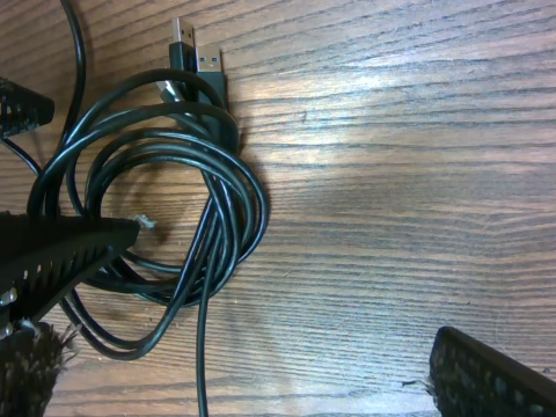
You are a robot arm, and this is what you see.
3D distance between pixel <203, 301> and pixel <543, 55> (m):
0.185
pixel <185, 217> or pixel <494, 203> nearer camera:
pixel <494, 203>
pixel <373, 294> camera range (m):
0.190
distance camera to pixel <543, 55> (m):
0.156
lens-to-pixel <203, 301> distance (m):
0.193
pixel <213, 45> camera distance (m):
0.187
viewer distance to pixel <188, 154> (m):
0.179
